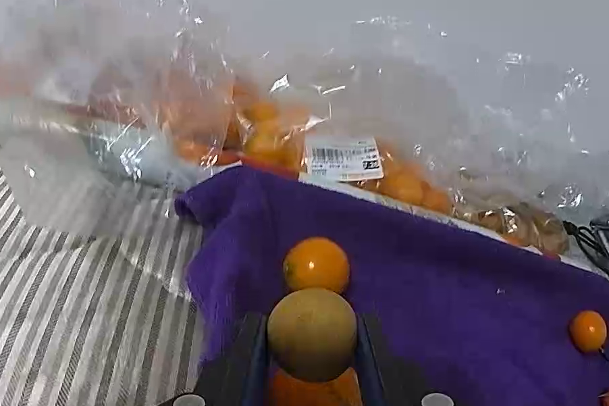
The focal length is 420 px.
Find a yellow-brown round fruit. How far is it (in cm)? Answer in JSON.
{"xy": [311, 325], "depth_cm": 10.9}
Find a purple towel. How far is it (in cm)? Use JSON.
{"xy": [480, 310], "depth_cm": 26.3}
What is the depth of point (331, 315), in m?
0.111
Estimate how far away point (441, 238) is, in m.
0.269
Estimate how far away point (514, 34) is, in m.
0.354
